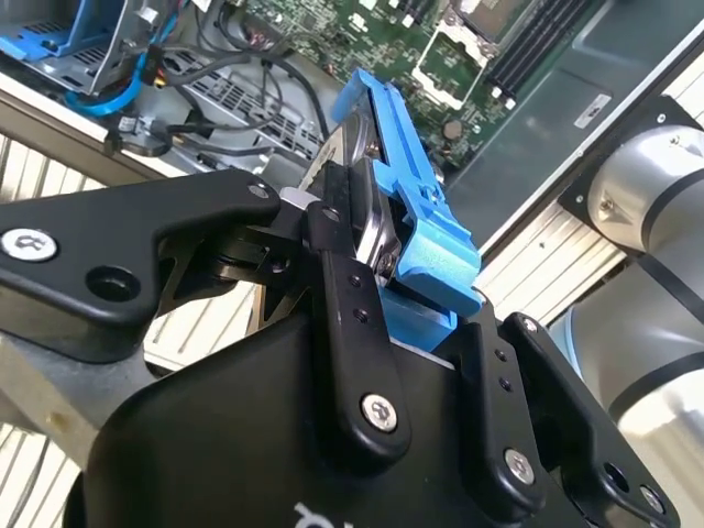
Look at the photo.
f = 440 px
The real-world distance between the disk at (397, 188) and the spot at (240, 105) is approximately 32.3 cm.
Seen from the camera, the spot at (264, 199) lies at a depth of 10.8 cm.
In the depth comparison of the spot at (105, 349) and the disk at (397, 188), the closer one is the spot at (105, 349).
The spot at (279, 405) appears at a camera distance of 7.1 cm.
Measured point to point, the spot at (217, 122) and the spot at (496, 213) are 27.1 cm apart.
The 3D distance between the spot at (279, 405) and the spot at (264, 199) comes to 5.5 cm.
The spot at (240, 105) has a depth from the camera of 41.0 cm.
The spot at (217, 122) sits 38.3 cm from the camera.
